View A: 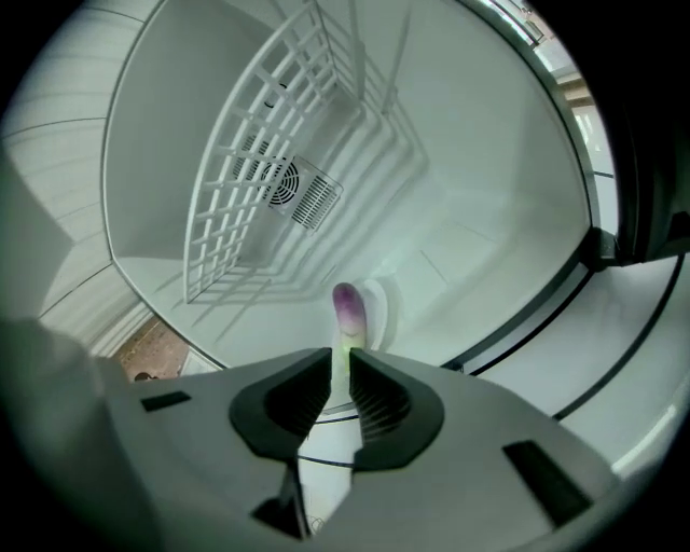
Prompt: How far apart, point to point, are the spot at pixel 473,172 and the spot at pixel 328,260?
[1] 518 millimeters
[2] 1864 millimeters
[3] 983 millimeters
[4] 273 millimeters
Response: [4] 273 millimeters

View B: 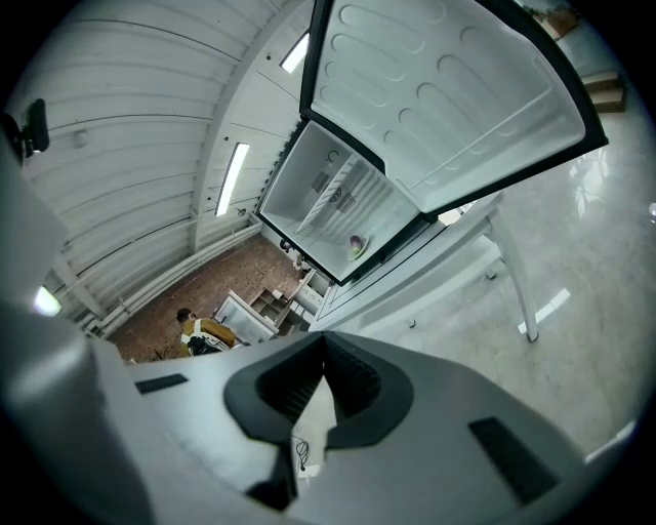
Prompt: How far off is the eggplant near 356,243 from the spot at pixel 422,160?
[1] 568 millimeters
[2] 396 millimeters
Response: [2] 396 millimeters

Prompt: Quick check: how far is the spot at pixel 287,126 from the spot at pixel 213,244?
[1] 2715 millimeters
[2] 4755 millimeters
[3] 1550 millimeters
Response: [1] 2715 millimeters

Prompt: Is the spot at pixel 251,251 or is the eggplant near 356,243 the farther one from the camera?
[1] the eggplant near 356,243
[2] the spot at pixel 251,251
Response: [2] the spot at pixel 251,251

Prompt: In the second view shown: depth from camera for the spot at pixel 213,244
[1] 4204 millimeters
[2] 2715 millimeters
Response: [2] 2715 millimeters

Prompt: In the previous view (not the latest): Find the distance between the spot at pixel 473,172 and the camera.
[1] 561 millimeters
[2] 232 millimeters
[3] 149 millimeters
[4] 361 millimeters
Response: [3] 149 millimeters

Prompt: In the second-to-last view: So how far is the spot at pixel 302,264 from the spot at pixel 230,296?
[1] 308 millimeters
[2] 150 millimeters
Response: [2] 150 millimeters

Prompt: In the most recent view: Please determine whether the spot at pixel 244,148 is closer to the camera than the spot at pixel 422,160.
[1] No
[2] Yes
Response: [1] No

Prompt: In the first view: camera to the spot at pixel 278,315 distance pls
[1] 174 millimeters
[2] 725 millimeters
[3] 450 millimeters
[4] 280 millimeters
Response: [4] 280 millimeters

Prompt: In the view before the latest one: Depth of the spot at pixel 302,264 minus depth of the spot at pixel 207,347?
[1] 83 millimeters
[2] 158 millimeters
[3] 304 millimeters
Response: [2] 158 millimeters

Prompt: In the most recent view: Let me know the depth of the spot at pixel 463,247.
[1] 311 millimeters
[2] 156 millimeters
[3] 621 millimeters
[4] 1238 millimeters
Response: [1] 311 millimeters

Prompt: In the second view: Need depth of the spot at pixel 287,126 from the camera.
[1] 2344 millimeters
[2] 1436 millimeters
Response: [1] 2344 millimeters

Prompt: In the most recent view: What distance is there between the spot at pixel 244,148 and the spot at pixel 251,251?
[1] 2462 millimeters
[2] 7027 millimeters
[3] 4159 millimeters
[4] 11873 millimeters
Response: [1] 2462 millimeters

